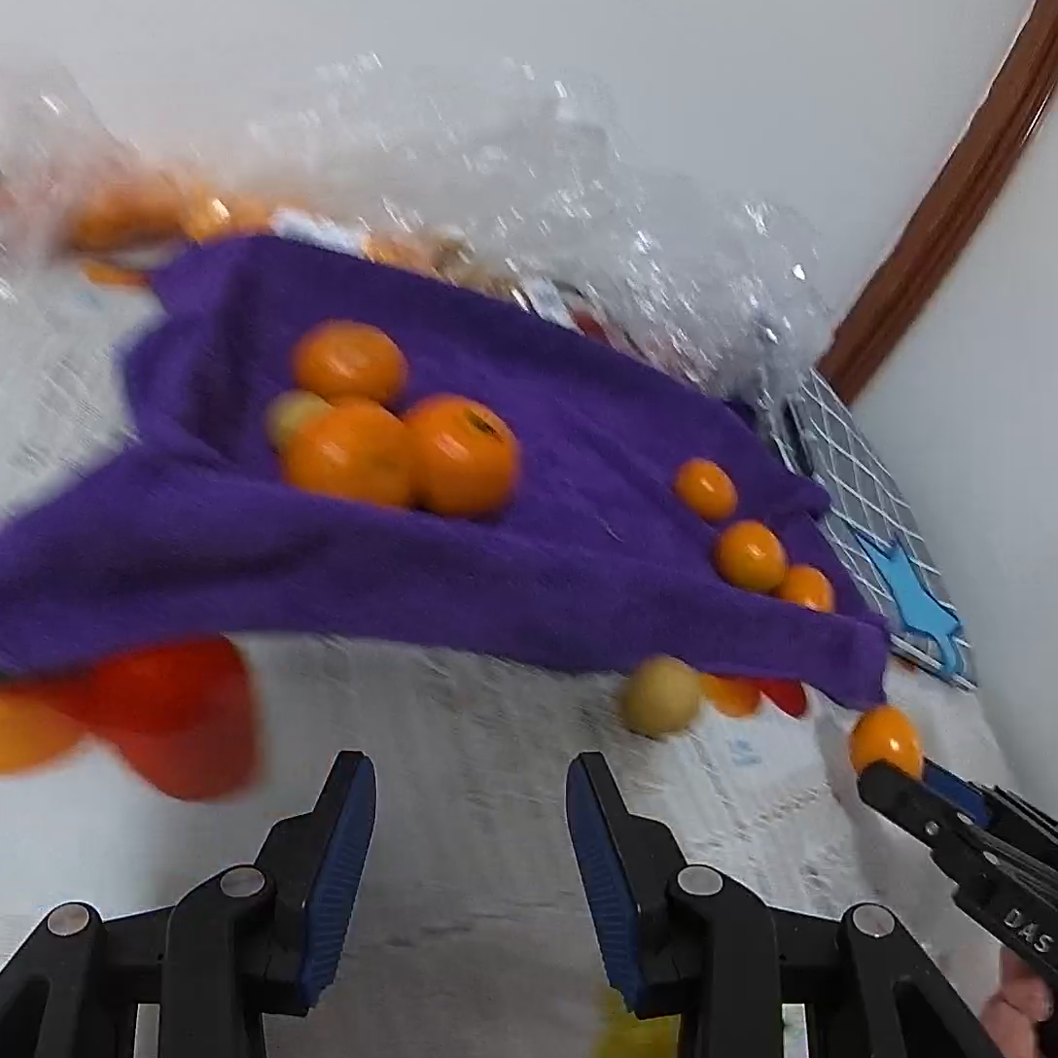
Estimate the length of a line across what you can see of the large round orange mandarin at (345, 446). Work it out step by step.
Real size ~ 3.6 cm
Endpoints: (291, 437), (414, 459)
Size in pixels = sqrt((414 - 291)**2 + (459 - 437)**2) = 125 px
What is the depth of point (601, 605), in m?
0.177
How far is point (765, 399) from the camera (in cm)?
41.5
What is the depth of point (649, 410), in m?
0.356
